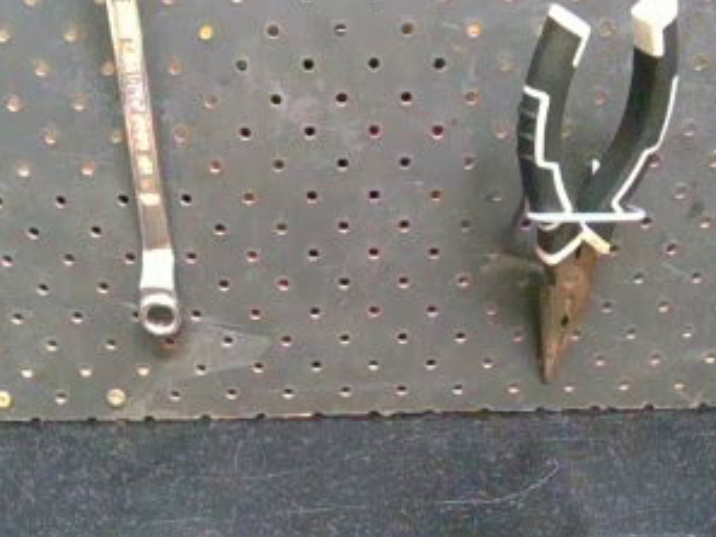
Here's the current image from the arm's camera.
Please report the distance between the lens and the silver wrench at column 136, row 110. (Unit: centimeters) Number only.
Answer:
30.5
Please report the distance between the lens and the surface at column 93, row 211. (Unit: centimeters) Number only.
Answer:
32.8
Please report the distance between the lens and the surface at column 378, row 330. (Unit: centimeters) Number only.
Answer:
34.9
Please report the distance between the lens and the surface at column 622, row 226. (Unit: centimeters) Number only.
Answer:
33.6
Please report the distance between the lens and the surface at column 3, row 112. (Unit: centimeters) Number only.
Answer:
31.3
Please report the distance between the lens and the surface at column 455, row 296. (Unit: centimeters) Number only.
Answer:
34.5
